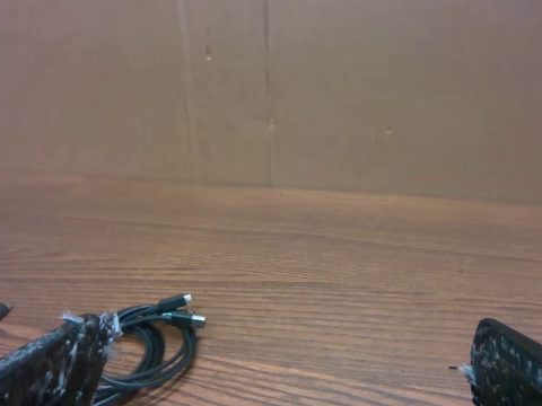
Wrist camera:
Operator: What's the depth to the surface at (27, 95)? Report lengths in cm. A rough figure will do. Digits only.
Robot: 71
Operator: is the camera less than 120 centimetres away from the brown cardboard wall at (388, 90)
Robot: Yes
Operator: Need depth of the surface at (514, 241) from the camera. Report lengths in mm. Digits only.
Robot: 460
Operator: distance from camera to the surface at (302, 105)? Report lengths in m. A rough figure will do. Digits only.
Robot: 0.59
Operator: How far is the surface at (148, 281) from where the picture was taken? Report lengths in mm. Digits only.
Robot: 428
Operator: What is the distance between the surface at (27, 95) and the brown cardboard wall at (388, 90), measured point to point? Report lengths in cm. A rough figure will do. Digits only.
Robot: 66
